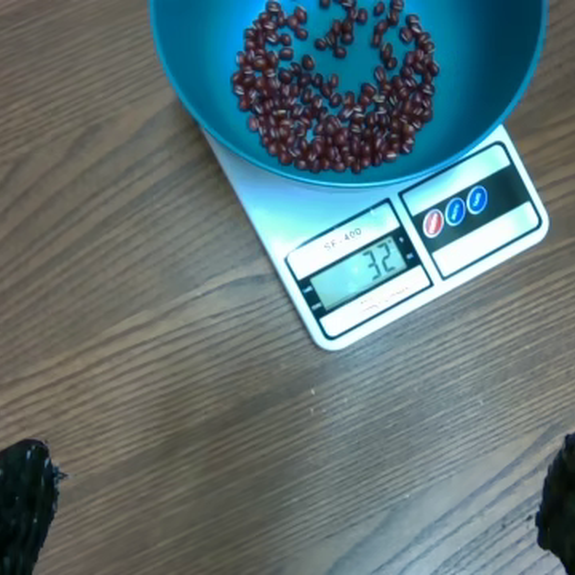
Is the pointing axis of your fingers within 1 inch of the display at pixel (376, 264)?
no

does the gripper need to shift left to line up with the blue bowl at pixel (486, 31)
no

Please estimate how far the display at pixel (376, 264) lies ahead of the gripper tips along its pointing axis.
The display at pixel (376, 264) is 7.7 inches ahead.

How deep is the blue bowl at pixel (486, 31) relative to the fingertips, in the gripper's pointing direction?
8.6 inches or so.

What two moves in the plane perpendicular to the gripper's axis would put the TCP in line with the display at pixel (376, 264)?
It's 1.5 inches right and 1.7 inches down in the gripper's frame.

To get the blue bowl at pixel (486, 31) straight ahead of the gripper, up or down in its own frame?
It's up.

